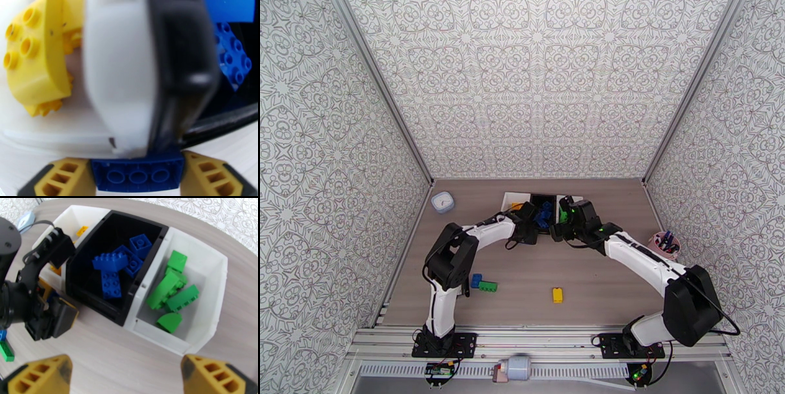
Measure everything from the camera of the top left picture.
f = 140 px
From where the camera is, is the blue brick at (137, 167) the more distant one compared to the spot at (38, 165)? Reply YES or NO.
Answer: NO
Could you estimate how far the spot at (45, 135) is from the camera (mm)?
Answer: Around 99 millimetres.
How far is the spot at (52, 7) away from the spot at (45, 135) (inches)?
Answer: Around 4.2 inches, point to point.
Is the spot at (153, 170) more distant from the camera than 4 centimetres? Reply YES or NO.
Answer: YES
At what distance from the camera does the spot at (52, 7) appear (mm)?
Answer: Maybe 43 millimetres.
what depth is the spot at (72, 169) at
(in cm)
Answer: Estimated at 6.9 centimetres.
